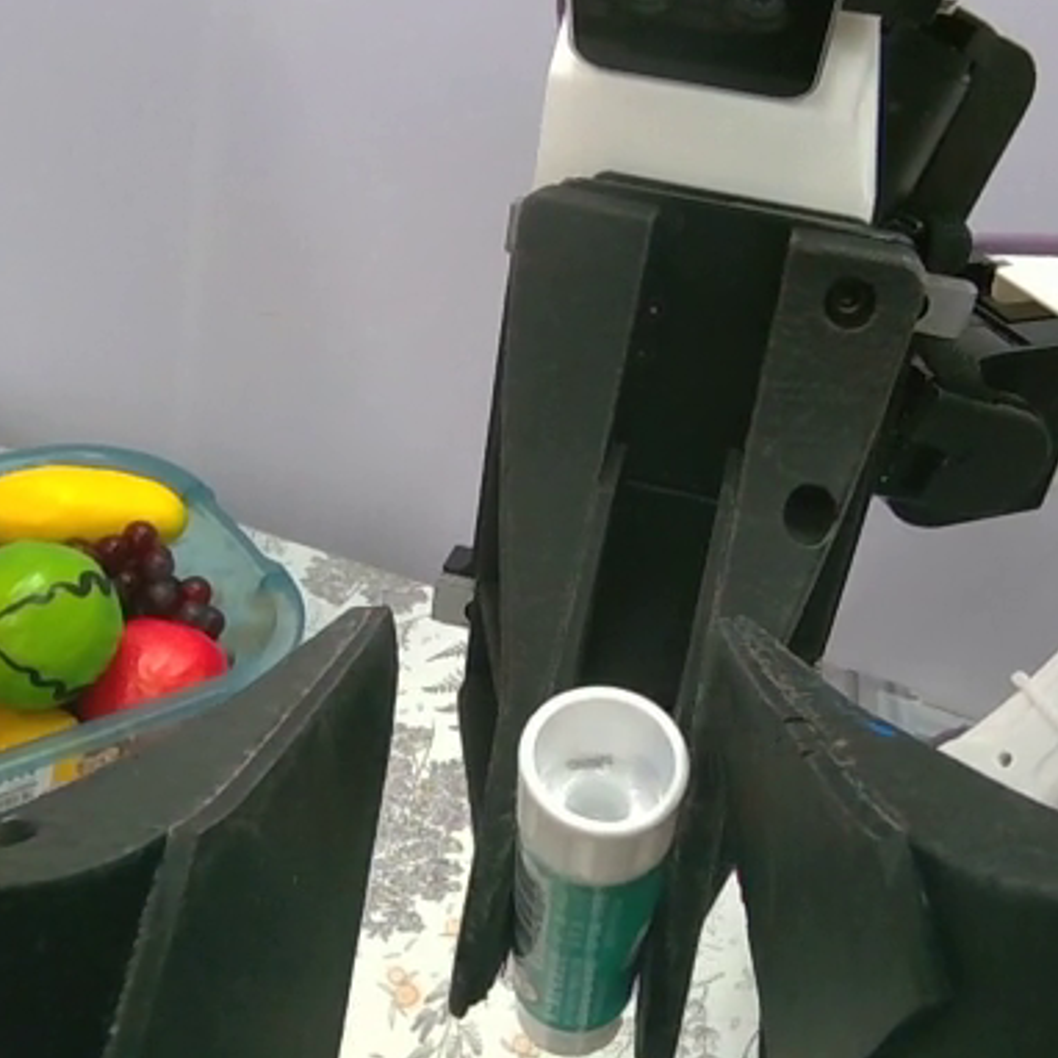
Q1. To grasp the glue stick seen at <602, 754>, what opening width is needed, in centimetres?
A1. 1.7 cm.

